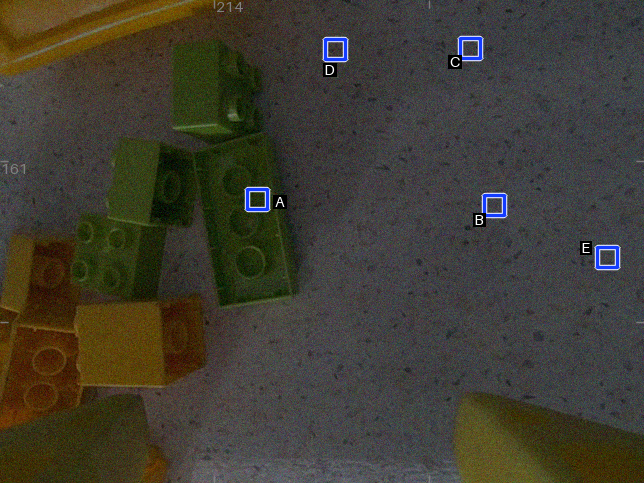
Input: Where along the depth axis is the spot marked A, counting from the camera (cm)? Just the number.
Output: 19
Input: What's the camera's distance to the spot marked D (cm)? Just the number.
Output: 19
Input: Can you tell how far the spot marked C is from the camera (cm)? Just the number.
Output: 18
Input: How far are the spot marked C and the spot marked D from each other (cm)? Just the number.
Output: 5
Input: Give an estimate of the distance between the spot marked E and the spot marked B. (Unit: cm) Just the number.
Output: 4
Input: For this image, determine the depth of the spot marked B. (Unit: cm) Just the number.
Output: 18
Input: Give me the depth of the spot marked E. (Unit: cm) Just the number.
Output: 17
